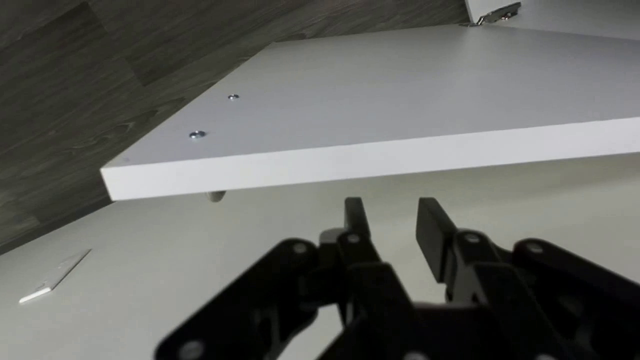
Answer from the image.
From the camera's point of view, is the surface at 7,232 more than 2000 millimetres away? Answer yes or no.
No.
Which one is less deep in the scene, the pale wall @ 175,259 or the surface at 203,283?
Should be the surface at 203,283.
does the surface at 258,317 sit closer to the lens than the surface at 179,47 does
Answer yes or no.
Yes.
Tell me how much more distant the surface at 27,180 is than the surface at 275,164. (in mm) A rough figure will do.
Roughly 982 millimetres farther from the camera.
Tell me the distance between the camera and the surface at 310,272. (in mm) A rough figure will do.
Looks like 116 millimetres.
